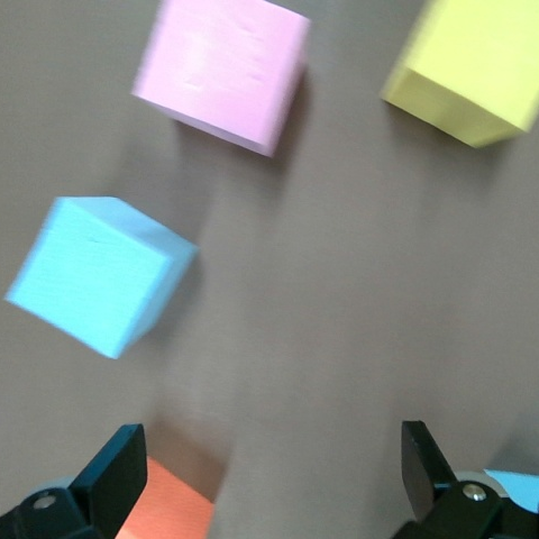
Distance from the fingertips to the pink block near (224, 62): 16.0 cm.
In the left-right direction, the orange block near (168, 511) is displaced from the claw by 7.0 cm left.
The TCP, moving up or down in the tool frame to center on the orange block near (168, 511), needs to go 9.8 cm down.
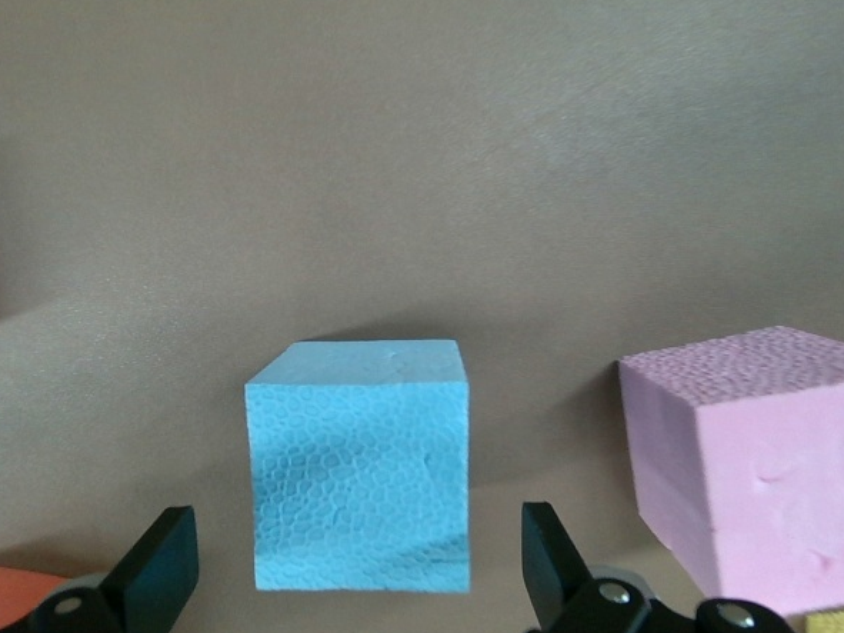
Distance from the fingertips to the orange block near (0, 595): 15.5 cm.
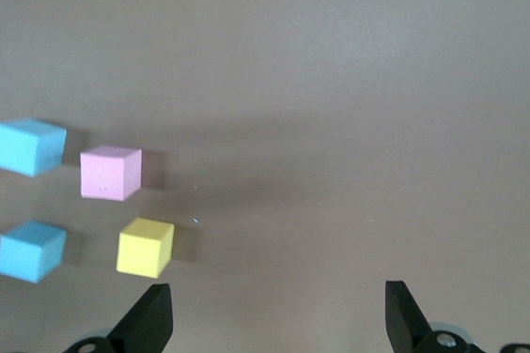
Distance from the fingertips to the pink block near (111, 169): 43.0 cm.
